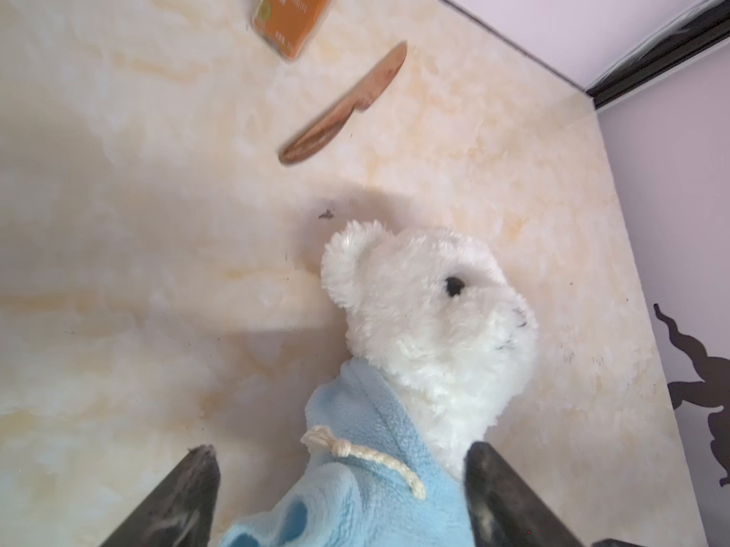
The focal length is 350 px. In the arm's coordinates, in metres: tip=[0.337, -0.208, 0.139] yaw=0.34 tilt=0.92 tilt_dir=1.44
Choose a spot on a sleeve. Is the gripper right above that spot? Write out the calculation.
Sleeve: pixel (260, 539)
Going straight down, the gripper lands at: (218, 429)
Error right in the picture ≈ -0.002 m
Error up in the picture ≈ -0.028 m
Picture right, in the arm's axes = (cos(yaw), sin(yaw)) = (cos(0.34), sin(0.34)) = (0.943, 0.333)
Picture up, in the arm's axes = (-sin(yaw), cos(yaw)) = (-0.333, 0.943)
Move = error right * picture right + error up * picture up = -0.002 * (0.943, 0.333) + (-0.028) * (-0.333, 0.943) = (0.007, -0.027) m
Goal = tip + move = (0.337, -0.208) + (0.007, -0.027) = (0.344, -0.235) m
Length of the move = sqrt(0.007^2 + (-0.027)^2) = 0.028 m
Lined up (within 0.02 m)? 0.028 >= 0.02, so no
